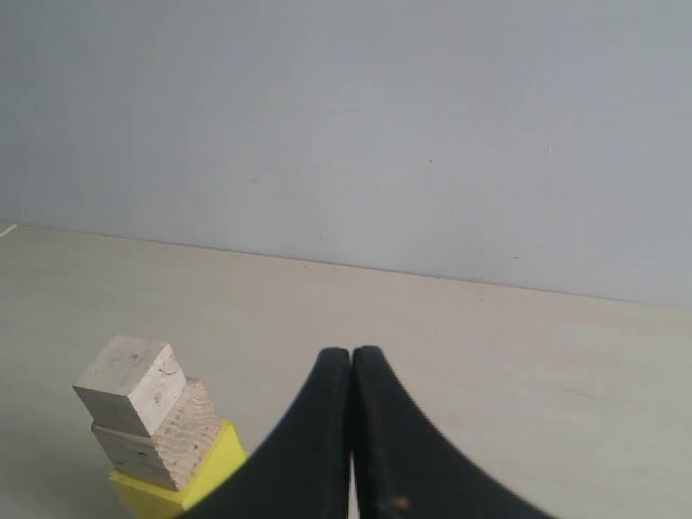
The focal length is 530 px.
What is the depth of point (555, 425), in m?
0.492
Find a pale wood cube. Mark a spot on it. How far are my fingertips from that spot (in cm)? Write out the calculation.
Where the fingertips would meet: at (351, 388), depth: about 12.0 cm
Pale wood cube: at (131, 386), depth: about 29.6 cm
Forward = object depth - fingertip depth = 29.6 - 12.0 = 17.6 cm
Right of the fingertips: about -11.9 cm
Down from the fingertips: about 4.7 cm
Total distance = sqrt(forward^2 + right^2 + down^2) = sqrt(17.6^2 + (-11.9)^2 + 4.7^2) = 21.8 cm
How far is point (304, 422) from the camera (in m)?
0.085
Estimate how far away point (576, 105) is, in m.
0.504
